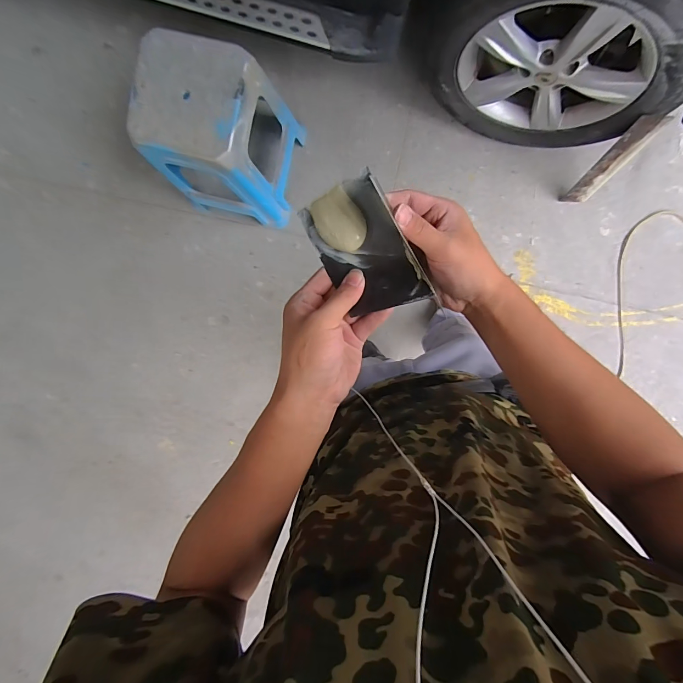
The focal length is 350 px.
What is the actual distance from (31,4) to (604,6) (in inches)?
71.68

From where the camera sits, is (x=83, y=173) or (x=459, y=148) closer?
(x=459, y=148)

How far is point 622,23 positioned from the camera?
0.726 metres

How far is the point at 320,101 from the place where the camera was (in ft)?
4.079

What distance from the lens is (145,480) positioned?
4.920ft

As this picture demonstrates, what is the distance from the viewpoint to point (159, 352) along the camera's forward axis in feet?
4.597

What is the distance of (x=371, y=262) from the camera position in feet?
1.014

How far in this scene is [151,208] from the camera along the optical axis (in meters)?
1.324

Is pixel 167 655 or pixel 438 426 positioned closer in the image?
pixel 167 655

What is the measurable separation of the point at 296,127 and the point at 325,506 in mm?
1243

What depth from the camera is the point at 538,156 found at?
120.8 centimetres

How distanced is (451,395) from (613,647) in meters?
0.267

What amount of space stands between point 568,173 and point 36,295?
2005 millimetres

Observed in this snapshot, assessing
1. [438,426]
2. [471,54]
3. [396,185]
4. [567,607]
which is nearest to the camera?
[567,607]

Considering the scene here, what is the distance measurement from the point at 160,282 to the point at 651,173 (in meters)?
1.791

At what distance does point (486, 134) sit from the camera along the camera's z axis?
120.8 centimetres

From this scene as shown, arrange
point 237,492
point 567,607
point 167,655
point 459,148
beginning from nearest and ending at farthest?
point 567,607
point 167,655
point 237,492
point 459,148

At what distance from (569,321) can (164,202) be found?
61.09 inches

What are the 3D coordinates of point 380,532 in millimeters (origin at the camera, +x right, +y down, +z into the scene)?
(28, 137, 253)

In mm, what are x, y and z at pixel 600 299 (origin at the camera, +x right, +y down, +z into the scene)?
(924, -150, 1254)

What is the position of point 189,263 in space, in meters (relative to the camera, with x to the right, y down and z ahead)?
(-0.583, -0.299, 1.345)

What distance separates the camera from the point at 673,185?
3.891 ft

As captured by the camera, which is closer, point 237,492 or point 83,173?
point 237,492
